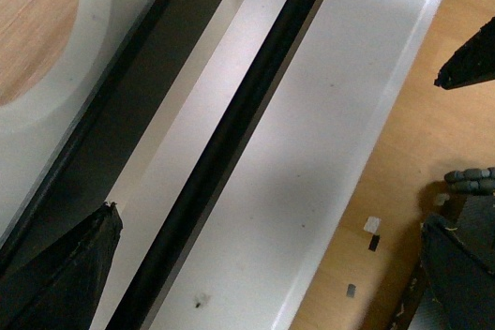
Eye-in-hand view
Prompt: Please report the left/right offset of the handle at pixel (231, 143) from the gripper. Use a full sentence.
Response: The side-to-side move that centers the gripper on the handle at pixel (231, 143) is 9 millimeters left.

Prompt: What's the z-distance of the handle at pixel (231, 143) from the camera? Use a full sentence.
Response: Seen from the camera, the handle at pixel (231, 143) lies at a depth of 102 millimeters.

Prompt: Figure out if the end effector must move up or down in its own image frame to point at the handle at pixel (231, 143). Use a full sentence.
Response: To aim directly at the handle at pixel (231, 143), the end effector must shift, in its own camera frame, up.

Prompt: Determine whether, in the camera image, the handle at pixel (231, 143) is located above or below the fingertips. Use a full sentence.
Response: In the camera image, the handle at pixel (231, 143) is above the fingertips.

